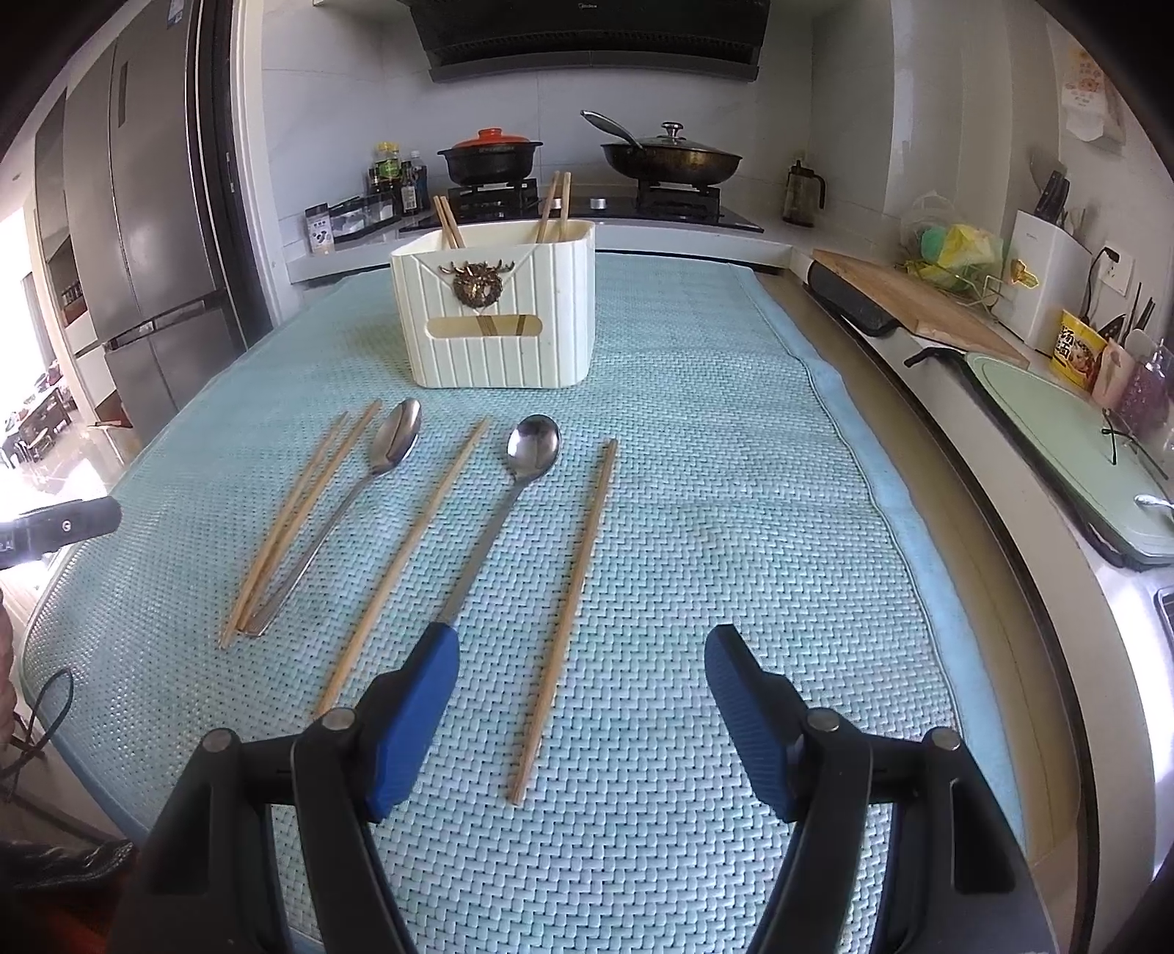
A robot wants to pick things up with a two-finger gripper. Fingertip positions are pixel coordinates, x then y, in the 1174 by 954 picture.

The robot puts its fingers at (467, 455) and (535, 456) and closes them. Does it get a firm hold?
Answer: No

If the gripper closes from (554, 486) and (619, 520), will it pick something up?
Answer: No

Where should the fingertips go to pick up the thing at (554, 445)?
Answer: [[492, 461], [577, 453]]

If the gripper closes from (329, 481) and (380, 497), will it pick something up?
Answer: No

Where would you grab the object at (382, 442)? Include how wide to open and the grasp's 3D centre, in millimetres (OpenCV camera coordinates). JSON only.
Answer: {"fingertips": [[365, 438], [435, 452]], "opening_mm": 67, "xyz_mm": [-131, -45, 305]}

